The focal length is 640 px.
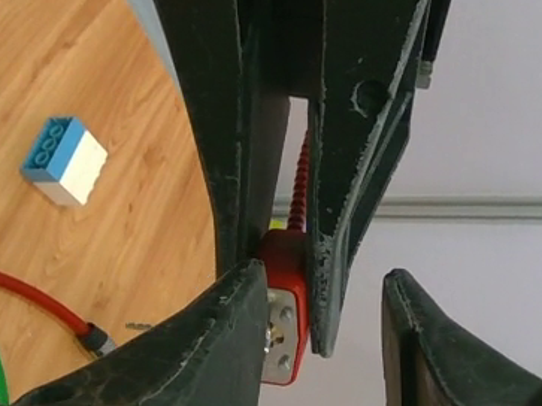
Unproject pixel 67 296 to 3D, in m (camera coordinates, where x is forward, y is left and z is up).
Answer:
(0.663, 0.198, -0.092)

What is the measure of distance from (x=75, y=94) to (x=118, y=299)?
0.226 m

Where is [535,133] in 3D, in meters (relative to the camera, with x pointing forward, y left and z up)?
(0.803, -0.346, 0.091)

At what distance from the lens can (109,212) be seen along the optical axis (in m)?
0.718

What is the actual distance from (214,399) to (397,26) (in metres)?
0.079

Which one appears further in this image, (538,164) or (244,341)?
(538,164)

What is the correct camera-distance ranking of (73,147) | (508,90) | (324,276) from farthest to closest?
(508,90)
(73,147)
(324,276)

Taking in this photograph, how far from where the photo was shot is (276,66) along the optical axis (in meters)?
0.171

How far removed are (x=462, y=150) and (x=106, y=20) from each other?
1.573 ft

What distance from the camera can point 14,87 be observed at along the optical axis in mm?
602

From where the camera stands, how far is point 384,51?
0.432 ft

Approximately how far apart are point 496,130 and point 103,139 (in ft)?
1.594

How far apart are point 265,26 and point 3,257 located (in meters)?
0.504

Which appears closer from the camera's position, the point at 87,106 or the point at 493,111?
the point at 87,106

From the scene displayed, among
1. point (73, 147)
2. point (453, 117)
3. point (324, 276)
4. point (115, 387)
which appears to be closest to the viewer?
point (115, 387)

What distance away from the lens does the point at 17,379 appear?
0.605 m

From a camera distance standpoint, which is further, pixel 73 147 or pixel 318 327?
pixel 73 147

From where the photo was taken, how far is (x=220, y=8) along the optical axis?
13.4 centimetres

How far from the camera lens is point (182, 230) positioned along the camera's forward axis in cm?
84.6

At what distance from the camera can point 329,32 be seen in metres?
0.131

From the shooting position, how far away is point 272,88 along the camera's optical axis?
171 millimetres

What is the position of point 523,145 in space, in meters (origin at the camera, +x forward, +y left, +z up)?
(0.823, -0.338, 0.077)

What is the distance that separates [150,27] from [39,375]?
43.1 centimetres
